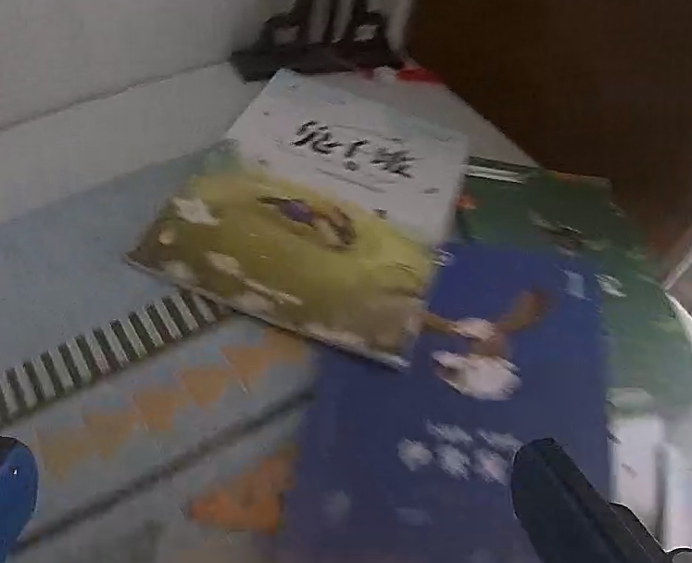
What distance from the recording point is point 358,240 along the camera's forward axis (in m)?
0.343

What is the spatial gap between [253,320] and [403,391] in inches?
3.49

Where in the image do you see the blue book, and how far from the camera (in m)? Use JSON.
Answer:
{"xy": [453, 439], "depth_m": 0.269}

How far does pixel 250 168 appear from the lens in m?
0.368

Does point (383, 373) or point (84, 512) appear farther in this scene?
point (383, 373)

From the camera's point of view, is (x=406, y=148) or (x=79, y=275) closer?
(x=79, y=275)

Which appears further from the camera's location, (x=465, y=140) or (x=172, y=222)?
(x=465, y=140)

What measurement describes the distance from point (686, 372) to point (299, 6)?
40.8cm

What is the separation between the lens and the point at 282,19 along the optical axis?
436 mm

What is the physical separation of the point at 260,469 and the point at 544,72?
41.0 centimetres

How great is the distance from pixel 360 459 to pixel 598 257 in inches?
9.69

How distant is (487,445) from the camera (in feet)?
0.882

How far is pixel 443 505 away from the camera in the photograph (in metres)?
0.247

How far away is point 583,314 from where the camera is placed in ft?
1.083

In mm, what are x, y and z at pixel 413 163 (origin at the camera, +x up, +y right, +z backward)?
(83, 49, -400)

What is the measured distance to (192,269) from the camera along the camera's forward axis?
0.311m

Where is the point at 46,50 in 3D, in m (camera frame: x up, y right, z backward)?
(0.167, -0.210, -0.343)

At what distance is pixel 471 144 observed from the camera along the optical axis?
452 mm
